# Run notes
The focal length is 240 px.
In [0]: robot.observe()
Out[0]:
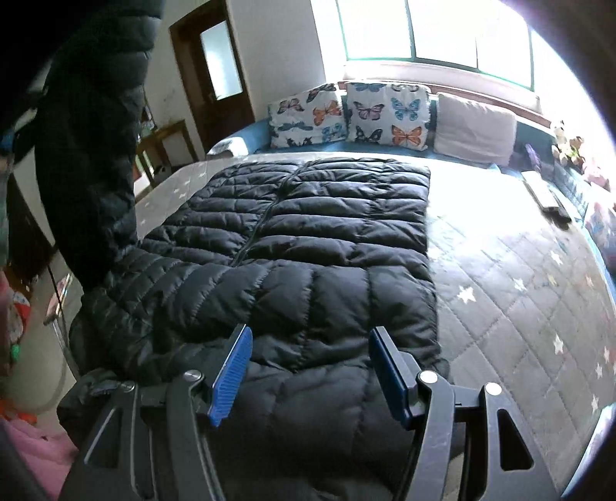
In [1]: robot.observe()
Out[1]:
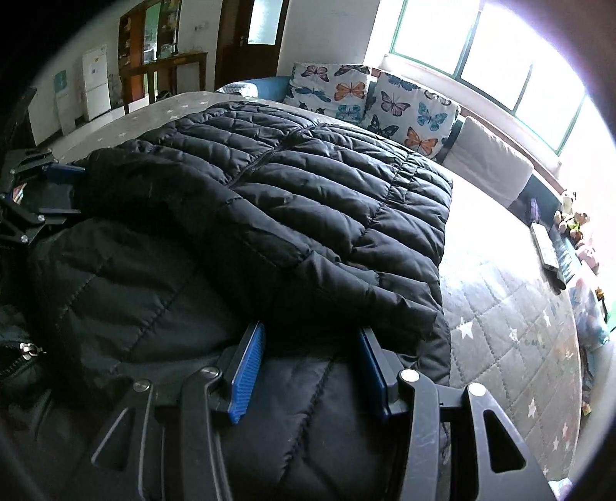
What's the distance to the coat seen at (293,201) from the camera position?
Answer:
18.6 cm
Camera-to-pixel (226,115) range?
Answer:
29.7 cm
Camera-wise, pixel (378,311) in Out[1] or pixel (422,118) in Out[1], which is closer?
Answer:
Pixel (378,311) in Out[1]
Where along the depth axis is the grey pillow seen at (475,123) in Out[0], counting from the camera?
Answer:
94.2 cm
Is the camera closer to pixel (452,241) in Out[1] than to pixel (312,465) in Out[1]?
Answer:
No
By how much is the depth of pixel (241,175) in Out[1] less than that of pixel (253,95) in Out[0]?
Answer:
133.7 cm
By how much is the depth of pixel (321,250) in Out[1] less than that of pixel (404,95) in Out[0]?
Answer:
88.2 cm
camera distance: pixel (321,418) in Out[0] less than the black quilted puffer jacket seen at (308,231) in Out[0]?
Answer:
Yes
